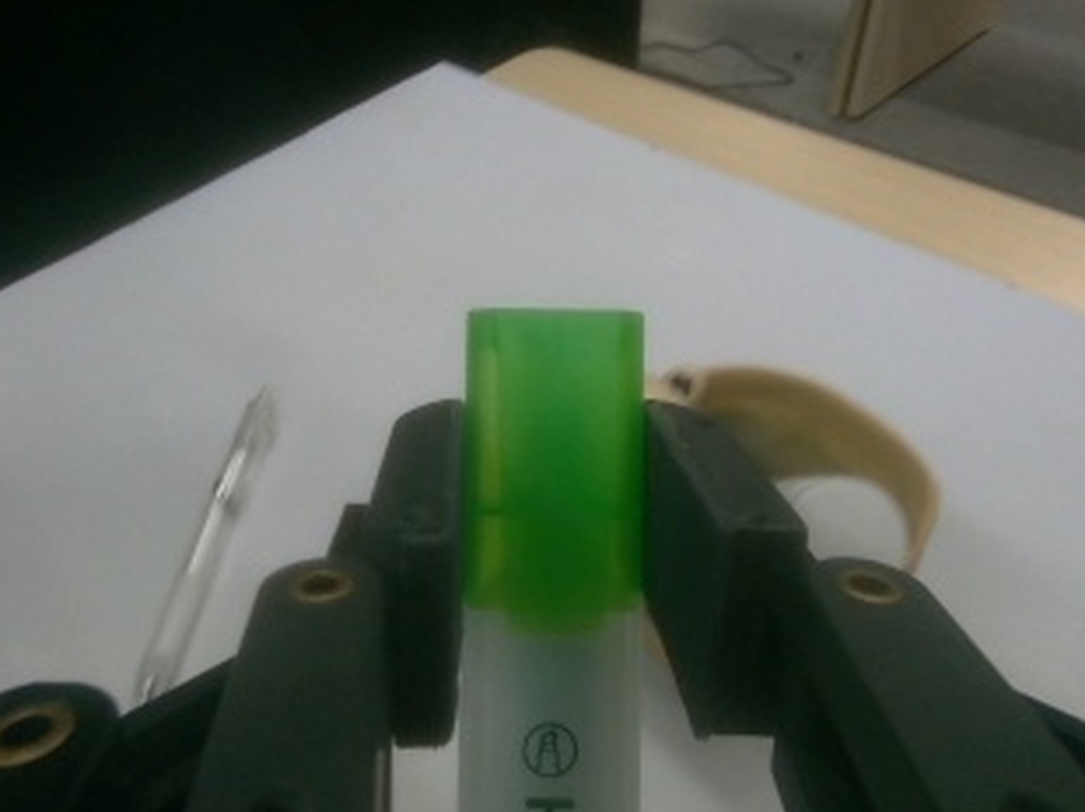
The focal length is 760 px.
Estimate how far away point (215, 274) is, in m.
0.41
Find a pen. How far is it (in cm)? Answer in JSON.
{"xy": [162, 652], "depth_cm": 26.1}
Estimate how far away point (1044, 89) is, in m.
1.62
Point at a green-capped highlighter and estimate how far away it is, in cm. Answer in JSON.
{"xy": [551, 677], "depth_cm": 8.1}
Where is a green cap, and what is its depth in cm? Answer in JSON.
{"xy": [554, 369], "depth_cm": 8.0}
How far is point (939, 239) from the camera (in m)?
0.39
